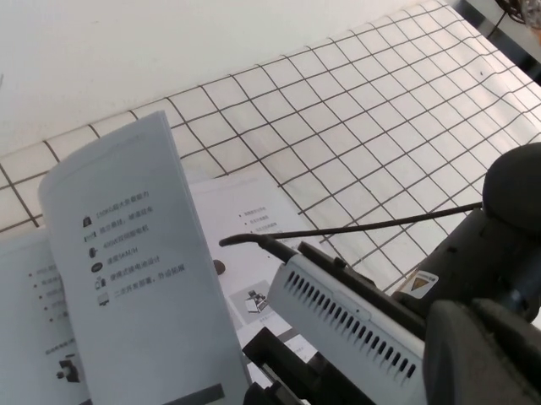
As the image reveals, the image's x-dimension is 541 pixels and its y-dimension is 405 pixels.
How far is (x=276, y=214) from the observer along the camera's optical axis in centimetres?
56.5

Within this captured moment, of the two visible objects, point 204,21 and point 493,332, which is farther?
point 204,21

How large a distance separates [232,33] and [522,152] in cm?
42.4

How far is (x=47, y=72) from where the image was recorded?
469 mm

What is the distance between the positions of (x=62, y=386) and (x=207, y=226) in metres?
0.20

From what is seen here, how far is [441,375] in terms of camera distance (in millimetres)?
99

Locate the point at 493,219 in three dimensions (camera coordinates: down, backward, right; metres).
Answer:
(0.005, -0.269, 0.118)

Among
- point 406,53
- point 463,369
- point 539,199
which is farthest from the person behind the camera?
point 406,53

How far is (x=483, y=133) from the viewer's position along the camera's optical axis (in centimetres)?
76.7

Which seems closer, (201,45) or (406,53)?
(201,45)

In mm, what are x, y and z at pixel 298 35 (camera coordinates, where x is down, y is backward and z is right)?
(-247, -725, 45)

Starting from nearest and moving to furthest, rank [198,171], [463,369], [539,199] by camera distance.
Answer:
[463,369] → [539,199] → [198,171]

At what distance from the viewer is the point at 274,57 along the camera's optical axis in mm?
728

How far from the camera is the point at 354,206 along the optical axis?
615 millimetres

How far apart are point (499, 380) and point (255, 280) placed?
417 millimetres

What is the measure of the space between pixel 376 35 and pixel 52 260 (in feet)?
2.09

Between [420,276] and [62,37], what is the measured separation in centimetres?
37.0

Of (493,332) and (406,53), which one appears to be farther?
(406,53)

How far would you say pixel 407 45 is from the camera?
2.799 ft

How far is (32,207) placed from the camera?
0.49 meters

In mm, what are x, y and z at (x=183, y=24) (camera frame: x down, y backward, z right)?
(-198, -547, -89)

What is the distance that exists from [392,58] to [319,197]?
0.34m

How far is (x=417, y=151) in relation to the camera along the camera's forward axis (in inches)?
27.69
